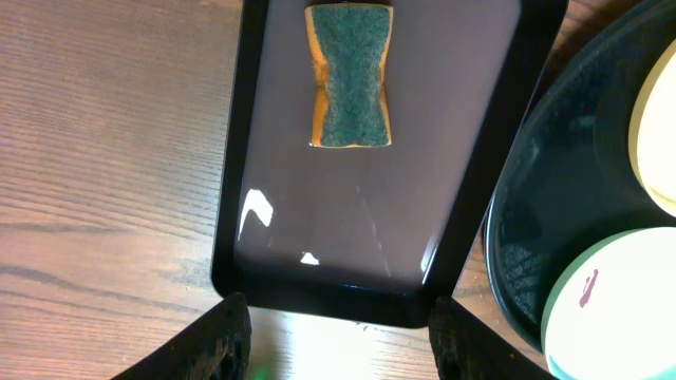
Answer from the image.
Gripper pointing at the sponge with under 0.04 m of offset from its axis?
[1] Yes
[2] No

[2] No

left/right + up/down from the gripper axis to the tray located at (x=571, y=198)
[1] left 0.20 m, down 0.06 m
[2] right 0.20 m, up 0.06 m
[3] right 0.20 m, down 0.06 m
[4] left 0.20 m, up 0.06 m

[3] right 0.20 m, down 0.06 m

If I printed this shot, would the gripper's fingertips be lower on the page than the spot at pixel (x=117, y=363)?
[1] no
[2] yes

[1] no

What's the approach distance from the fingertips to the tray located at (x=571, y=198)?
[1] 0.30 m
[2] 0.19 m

[2] 0.19 m

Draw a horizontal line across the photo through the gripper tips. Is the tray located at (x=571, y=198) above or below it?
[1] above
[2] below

[1] above

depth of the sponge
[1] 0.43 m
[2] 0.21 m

[2] 0.21 m

